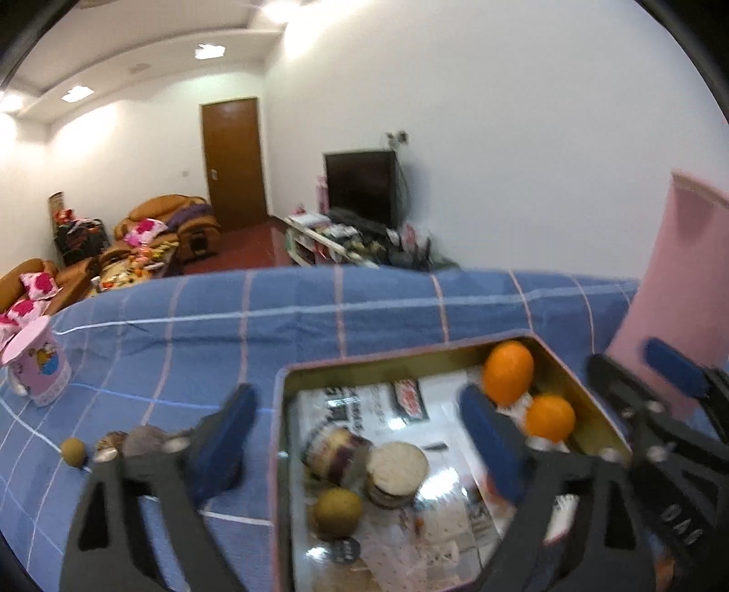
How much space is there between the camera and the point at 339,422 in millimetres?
188

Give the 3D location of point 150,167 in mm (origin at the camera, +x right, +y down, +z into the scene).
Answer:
(-2900, -2032, 2739)

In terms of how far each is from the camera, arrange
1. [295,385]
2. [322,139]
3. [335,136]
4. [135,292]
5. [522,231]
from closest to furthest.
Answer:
[295,385] < [135,292] < [522,231] < [335,136] < [322,139]

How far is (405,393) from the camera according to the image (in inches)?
8.11

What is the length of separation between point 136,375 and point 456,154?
4.495ft

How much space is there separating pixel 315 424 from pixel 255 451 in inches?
1.90

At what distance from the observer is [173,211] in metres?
2.919

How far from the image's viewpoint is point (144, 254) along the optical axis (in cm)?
155.7

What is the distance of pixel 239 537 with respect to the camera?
113 mm

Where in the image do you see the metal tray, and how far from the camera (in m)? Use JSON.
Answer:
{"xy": [587, 400], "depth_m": 0.132}

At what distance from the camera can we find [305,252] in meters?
2.147

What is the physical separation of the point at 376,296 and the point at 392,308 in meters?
0.017

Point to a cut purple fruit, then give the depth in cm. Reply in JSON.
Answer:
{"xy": [397, 466], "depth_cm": 13.1}

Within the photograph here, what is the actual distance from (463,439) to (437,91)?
146.9 cm

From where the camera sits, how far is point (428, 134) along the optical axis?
46.35 inches

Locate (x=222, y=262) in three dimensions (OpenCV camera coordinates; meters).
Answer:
(-1.453, -0.527, 2.760)

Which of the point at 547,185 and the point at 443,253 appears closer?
the point at 547,185

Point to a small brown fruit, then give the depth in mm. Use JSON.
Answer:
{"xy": [339, 509], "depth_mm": 118}

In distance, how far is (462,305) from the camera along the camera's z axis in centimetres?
23.9

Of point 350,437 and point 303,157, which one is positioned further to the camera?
point 303,157
